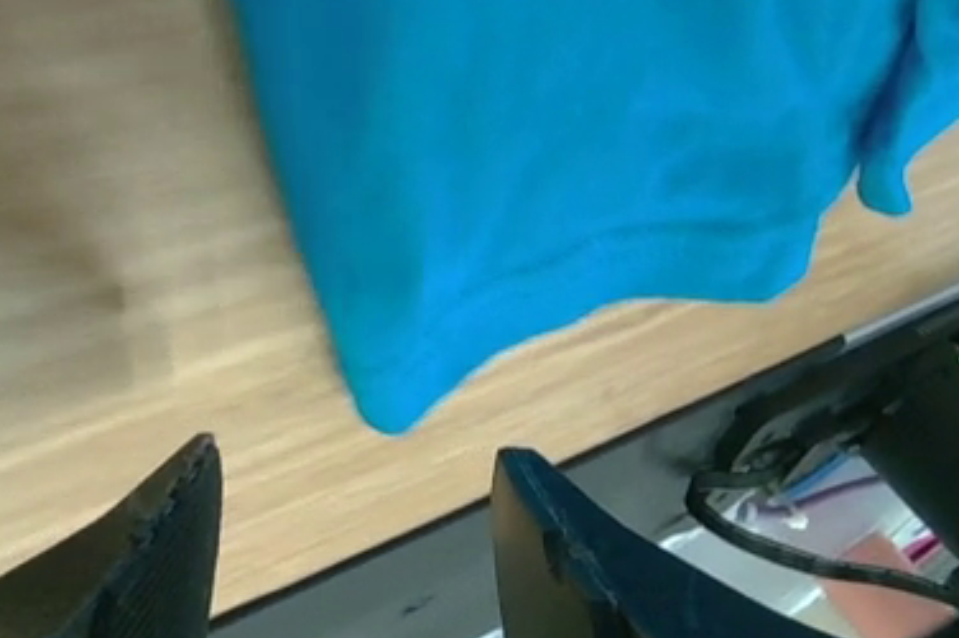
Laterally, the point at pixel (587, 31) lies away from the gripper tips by 33 mm to the right.
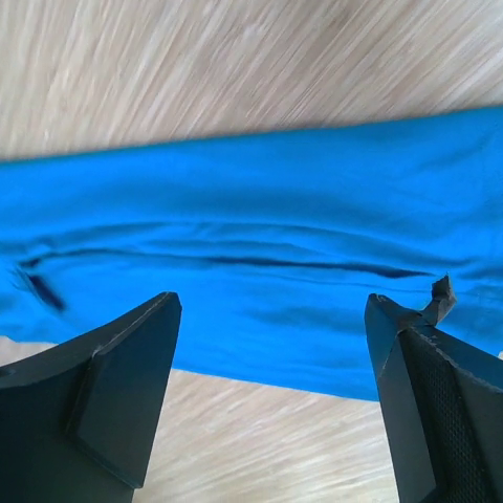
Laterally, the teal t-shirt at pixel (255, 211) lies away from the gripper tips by 12 mm to the left.
